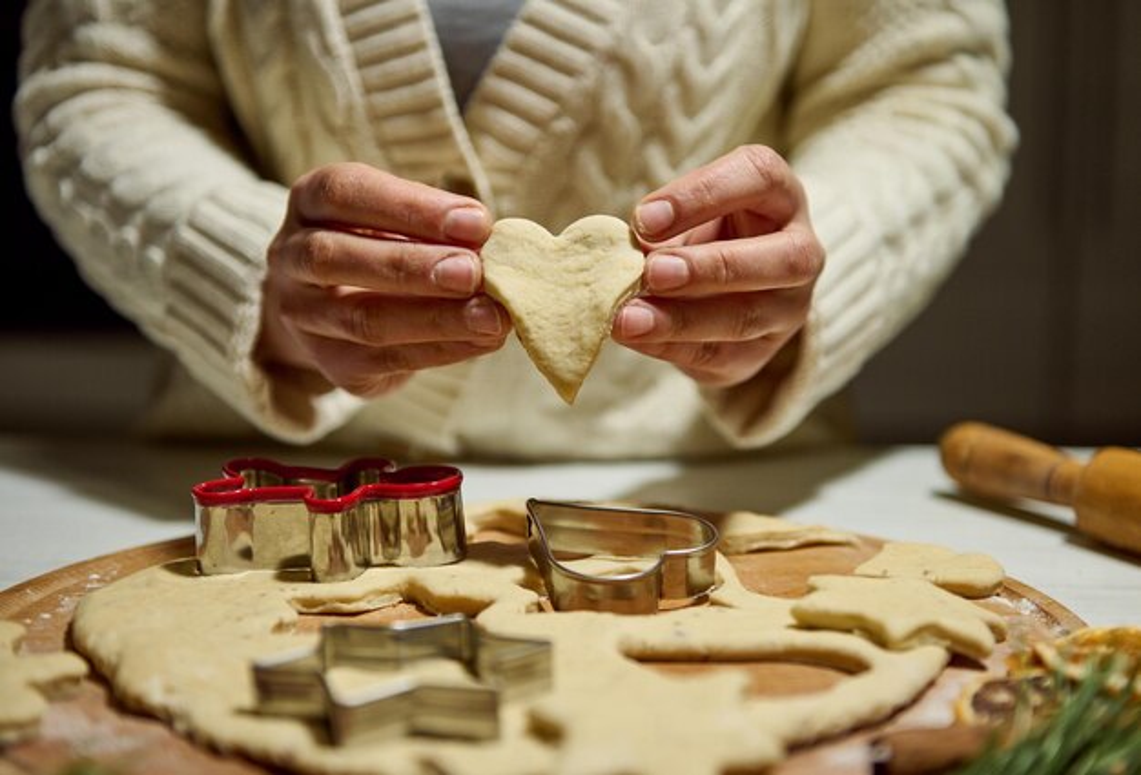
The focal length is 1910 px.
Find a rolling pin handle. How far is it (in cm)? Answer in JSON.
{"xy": [1008, 464], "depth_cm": 82.4}
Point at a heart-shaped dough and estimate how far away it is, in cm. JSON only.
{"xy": [562, 289], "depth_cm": 67.3}
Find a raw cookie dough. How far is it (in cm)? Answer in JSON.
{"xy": [899, 613], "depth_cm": 62.3}
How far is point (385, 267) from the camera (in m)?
0.688
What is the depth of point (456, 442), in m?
0.936
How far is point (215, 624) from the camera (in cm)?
62.7
